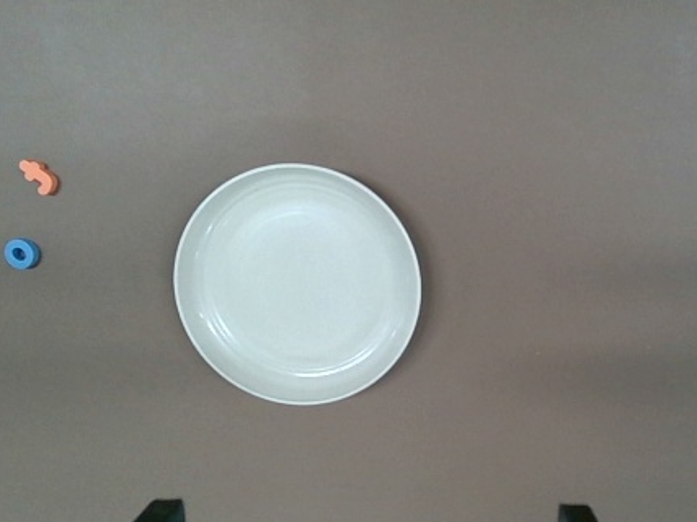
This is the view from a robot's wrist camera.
Query: Guess how far the spot at (30, 243) is from the lens. (Unit: centimetres) A rough figure will do. Answer in a sentence.
Result: The spot at (30, 243) has a depth from the camera of 56 cm.
Query: Is the distance from the camera to the spot at (100, 371) smaller than the distance from the camera to the spot at (180, 517)? Return a boolean.
Result: false
Query: Where along the depth axis is the spot at (544, 240), counting from the camera? (Unit: centimetres) A rough figure will do. Answer in a sentence.
Result: The camera sees the spot at (544, 240) at a depth of 50 cm.
Query: What's the camera's distance to the spot at (678, 5)? (Unit: centimetres) A rough figure will do. Answer in a sentence.
Result: Along the camera's viewing axis, the spot at (678, 5) is 45 cm out.
Query: Depth to the spot at (253, 54), please. (Unit: centimetres) A rough figure will do. Answer in a sentence.
Result: The spot at (253, 54) lies at roughly 51 cm from the camera.
Query: How far from the camera would you say the spot at (368, 191) is? (Unit: centimetres) A rough figure will do. Answer in a sentence.
Result: In camera coordinates, the spot at (368, 191) has a depth of 49 cm.
Query: how far is the spot at (100, 371) from the spot at (253, 54) in real life
(Unit: centimetres) A rough figure will do. Answer in a sentence.
Result: Going straight from the spot at (253, 54) to the spot at (100, 371) covers 31 cm.
